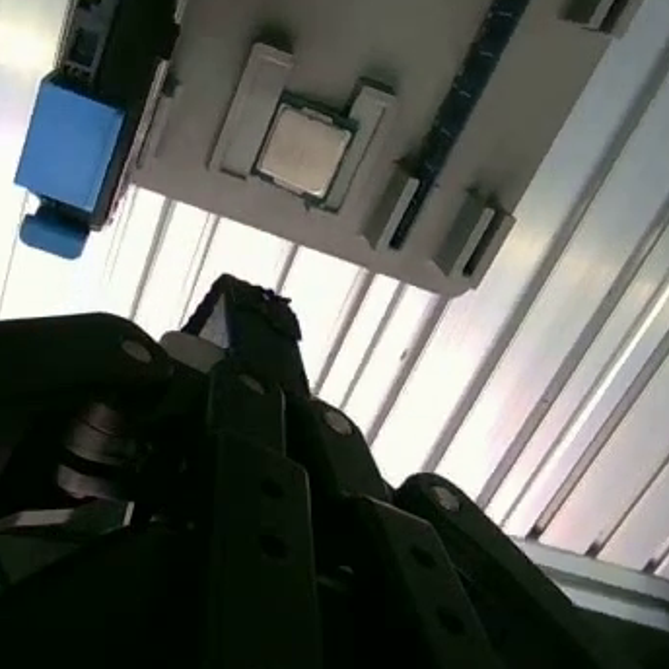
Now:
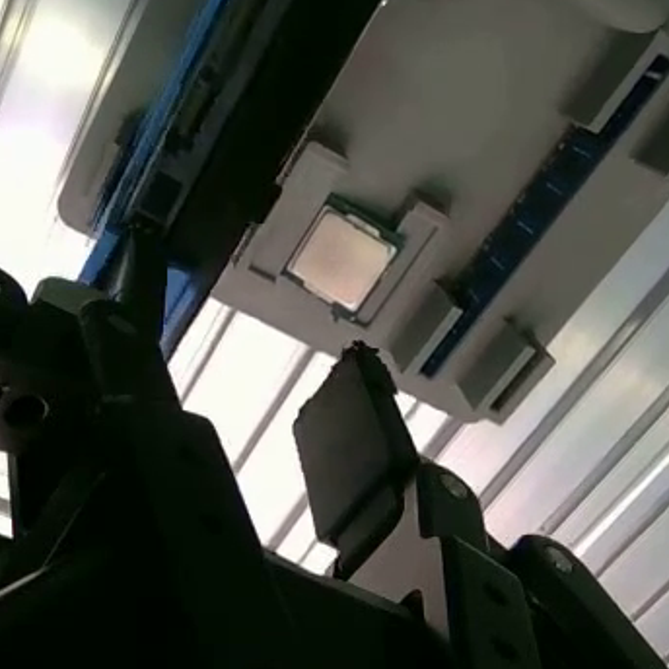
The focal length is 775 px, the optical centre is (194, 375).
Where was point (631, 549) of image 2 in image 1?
[635, 408]
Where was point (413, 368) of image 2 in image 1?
[383, 242]
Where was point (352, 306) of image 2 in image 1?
[320, 193]
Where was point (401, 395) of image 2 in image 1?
[382, 280]
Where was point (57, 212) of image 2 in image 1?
hidden
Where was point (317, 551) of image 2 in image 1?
hidden
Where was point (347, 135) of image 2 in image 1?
[290, 34]
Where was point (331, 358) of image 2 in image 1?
[313, 252]
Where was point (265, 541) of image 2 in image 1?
hidden
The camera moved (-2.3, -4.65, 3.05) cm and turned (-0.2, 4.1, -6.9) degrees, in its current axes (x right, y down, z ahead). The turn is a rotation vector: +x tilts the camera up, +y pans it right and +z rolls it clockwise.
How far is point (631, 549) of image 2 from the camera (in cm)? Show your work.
In image 1: (635, 408)
Lens distortion: small
Corrected for the turn = (635, 408) rotated by (0.2, -4.1, 6.9) degrees = (558, 452)
Parallax in y = 452 - 549 = -97 px
Pixels from centre = 452 - 375 = 77 px
Depth = (focal length × move down - pixels from centre × move ahead) / parallax = (775 × (-4.65) - 77 × 3.05) / (-97) = (-3603.75 - 234.85) / (-97) = -3838.6 / (-97) = 39.6 cm
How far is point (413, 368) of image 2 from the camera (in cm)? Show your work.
In image 1: (383, 242)
Lens distortion: small
Corrected for the turn = (383, 242) rotated by (0.2, -4.1, 6.9) degrees = (340, 261)
Parallax in y = 261 - 368 = -107 px
Pixels from centre = 261 - 375 = -114 px
Depth = (focal length × move down - pixels from centre × move ahead) / parallax = (775 × (-4.65) - (-114) × 3.05) / (-107) = (-3603.75 - (-347.7)) / (-107) = -3256.05 / (-107) = 30.4 cm
